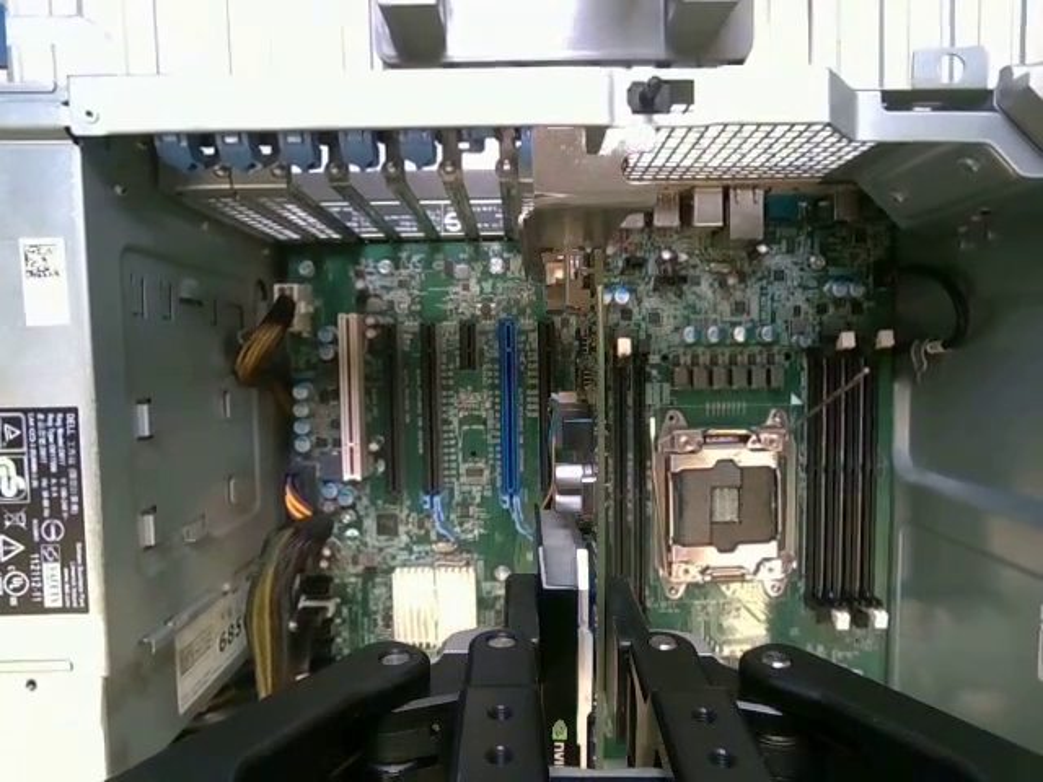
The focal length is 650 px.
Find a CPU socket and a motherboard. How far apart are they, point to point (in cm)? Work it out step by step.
CPU socket: pixel (726, 481), depth ~ 34.3 cm
Motherboard: pixel (726, 362), depth ~ 34.0 cm
Gap in the image plane ~ 6.3 cm
Depth gap = 34.3 - 34.0 = 0.3 cm
Straight-line distance = sqrt(gap in the image plane**2 + depth gap**2) = sqrt(6.3**2 + 0.3**2) = 6.3 cm
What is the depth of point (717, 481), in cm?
34.3
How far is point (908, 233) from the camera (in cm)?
32.4
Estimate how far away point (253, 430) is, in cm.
31.1
